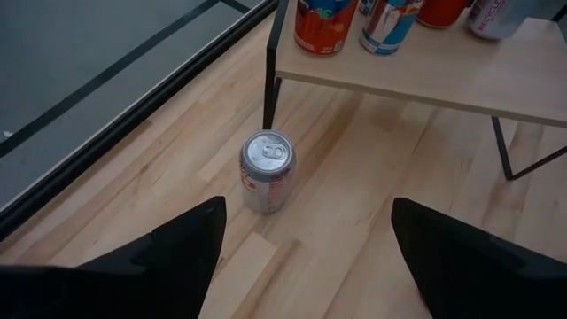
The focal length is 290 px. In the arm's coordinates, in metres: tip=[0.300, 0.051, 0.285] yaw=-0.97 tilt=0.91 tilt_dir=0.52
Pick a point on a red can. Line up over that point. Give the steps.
Red can: pixel (323, 16)
Where the gripper would land: (269, 300)
Error right in the picture ≈ 0.037 m
Error up in the picture ≈ 0.249 m
Picture right, in the arm's axes = (cos(yaw), sin(yaw)) = (cos(-0.97), sin(-0.97)) = (0.565, -0.825)
Picture up, in the arm's axes = (-sin(yaw), cos(yaw)) = (0.825, 0.565)
Move = error right · picture right + error up · picture up = 0.037 · (0.565, -0.825) + 0.249 · (0.825, 0.565) = (0.226, 0.110) m
Goal = tip + move = (0.300, 0.051) + (0.226, 0.110) = (0.526, 0.161) m
Distance to move = √(0.226² + 0.110²) = 0.251 m
Lined up already (within 0.02 m)? 0.251 ≥ 0.02, so no
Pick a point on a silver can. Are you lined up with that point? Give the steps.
Silver can: pixel (497, 16)
Where the gripper would land: (269, 300)
Error right in the picture ≈ 0.272 m
Error up in the picture ≈ 0.312 m
Picture right, in the arm's axes = (cos(yaw), sin(yaw)) = (cos(-0.97), sin(-0.97)) = (0.565, -0.825)
Picture up, in the arm's axes = (-sin(yaw), cos(yaw)) = (0.825, 0.565)
Move = error right · picture right + error up · picture up = 0.272 · (0.565, -0.825) + 0.312 · (0.825, 0.565) = (0.411, -0.048) m
Goal = tip + move = (0.300, 0.051) + (0.411, -0.048) = (0.711, 0.003) m
Distance to move = √(0.411² + (-0.048)²) = 0.414 m
Lined up (within 0.02 m)? 0.414 ≥ 0.02, so no
